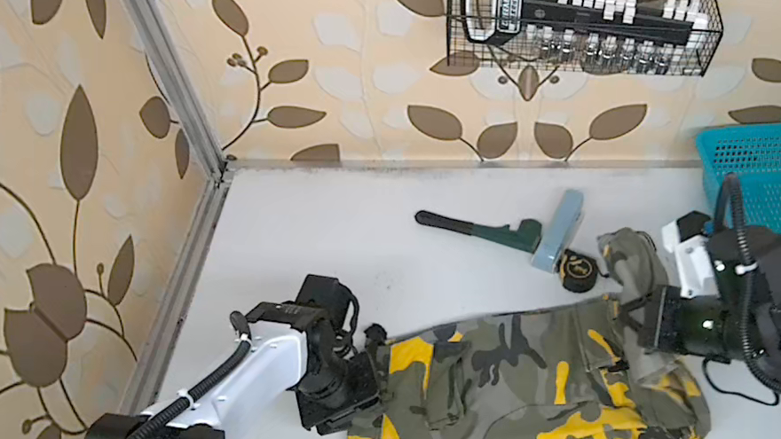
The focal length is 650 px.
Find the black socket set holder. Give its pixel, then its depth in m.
(496, 7), 0.866 m
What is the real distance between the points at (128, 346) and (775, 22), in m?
1.129
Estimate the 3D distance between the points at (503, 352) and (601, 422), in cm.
16.6
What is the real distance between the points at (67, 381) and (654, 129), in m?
1.003
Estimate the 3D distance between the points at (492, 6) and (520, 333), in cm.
46.1
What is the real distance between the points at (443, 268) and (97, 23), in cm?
62.9
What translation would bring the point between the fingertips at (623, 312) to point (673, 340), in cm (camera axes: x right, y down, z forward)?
2.9, 1.5, -9.8
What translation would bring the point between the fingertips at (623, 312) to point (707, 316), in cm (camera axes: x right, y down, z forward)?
5.3, -1.2, -12.7
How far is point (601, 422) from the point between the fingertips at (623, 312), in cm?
20.7
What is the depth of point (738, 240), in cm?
53.3
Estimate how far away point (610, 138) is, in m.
1.220
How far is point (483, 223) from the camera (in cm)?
113.2
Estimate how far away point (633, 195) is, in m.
1.191
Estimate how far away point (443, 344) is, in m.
0.943
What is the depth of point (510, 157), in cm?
125.5
